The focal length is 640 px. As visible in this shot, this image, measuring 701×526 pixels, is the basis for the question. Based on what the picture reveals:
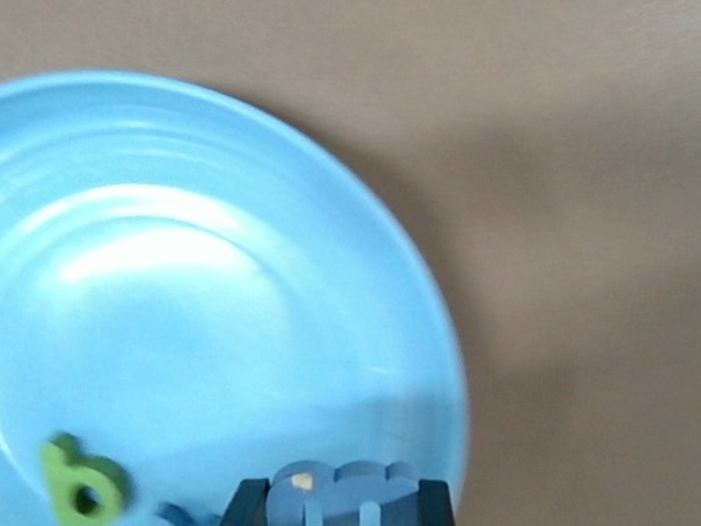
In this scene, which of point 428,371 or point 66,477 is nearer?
point 428,371

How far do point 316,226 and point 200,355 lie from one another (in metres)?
0.057

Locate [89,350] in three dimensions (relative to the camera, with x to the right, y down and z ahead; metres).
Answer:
(-0.085, 0.029, 0.209)

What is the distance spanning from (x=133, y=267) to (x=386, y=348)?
3.31 inches

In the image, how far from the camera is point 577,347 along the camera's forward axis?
19.8cm

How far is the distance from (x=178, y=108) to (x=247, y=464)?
0.376ft

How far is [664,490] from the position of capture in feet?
0.665

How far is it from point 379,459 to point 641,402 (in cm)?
8.7

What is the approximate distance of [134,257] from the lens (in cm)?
20.3

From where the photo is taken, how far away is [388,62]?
191 millimetres

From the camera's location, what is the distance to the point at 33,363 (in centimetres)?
21.1

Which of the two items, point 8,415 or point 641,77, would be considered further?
point 8,415

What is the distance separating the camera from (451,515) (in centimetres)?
13.8

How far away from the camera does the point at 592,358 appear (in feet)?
0.650

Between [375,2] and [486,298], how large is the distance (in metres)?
0.095

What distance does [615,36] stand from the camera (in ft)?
0.604

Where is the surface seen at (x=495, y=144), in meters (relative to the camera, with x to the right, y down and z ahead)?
(0.044, -0.036, 0.192)

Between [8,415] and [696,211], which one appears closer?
[696,211]

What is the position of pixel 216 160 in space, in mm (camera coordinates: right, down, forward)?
(-39, -30, 191)

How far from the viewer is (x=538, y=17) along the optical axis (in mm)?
185

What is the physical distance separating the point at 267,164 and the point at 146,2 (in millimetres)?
62
